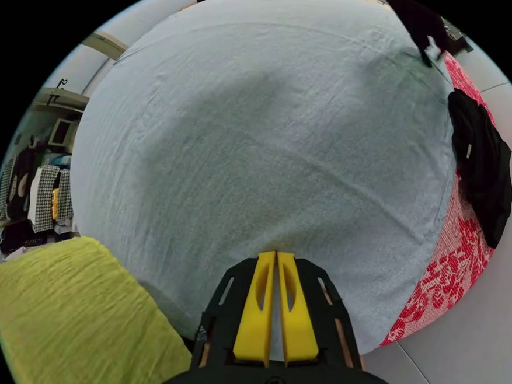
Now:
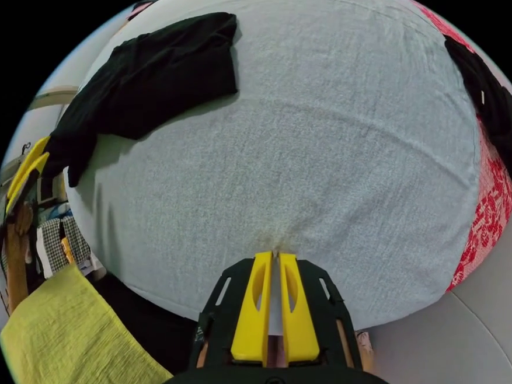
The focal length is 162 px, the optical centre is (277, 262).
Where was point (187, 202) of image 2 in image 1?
[151, 199]
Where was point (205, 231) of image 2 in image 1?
[156, 227]
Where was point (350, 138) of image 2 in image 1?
[291, 175]
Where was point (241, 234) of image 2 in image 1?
[181, 239]
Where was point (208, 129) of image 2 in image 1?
[183, 144]
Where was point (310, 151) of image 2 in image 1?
[252, 181]
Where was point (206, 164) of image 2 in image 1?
[172, 173]
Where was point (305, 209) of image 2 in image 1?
[235, 231]
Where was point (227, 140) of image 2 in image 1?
[193, 158]
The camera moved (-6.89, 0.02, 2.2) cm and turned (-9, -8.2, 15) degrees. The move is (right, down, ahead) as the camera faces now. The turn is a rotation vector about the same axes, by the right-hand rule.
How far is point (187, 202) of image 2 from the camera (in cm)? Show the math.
Same point in image 1: (151, 199)
Lens distortion: too large to triangulate
Estimated depth: about 18.2 cm
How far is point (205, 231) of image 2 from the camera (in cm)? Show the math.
Same point in image 1: (156, 227)
Lens distortion: too large to triangulate
Estimated depth: about 19.6 cm
